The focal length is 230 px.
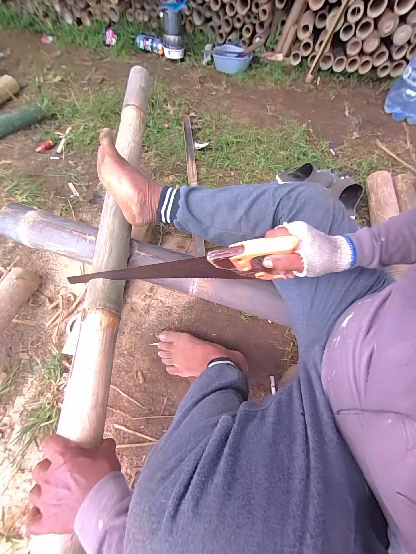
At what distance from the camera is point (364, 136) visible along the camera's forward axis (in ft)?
3.901

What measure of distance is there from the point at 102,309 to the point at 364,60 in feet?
6.218

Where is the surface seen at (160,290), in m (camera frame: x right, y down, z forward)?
(-0.138, 0.040, 0.670)

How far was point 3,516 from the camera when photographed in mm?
435

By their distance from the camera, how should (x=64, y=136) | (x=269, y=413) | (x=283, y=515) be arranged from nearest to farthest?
(x=283, y=515) → (x=269, y=413) → (x=64, y=136)

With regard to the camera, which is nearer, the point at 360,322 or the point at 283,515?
the point at 283,515

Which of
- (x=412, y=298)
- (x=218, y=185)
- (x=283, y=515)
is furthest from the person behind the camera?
(x=218, y=185)

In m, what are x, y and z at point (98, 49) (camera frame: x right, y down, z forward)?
(-0.709, -1.466, 1.479)

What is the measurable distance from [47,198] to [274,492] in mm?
996

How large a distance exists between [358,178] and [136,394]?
1.242 meters

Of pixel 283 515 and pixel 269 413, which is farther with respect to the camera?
pixel 269 413

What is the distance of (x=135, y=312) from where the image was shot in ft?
2.084

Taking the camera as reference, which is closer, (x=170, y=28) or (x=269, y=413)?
(x=269, y=413)

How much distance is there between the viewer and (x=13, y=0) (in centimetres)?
164.3

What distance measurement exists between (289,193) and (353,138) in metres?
1.069

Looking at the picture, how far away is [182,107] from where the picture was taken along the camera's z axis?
1149mm

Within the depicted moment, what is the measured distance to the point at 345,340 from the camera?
0.298 m

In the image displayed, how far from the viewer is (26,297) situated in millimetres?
622

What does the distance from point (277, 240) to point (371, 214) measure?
2.347 feet

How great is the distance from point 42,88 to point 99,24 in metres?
0.723

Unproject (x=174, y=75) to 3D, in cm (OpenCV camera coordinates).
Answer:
(-19.1, -113.4, 129.2)

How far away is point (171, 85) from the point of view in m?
1.234

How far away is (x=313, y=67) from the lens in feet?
4.473
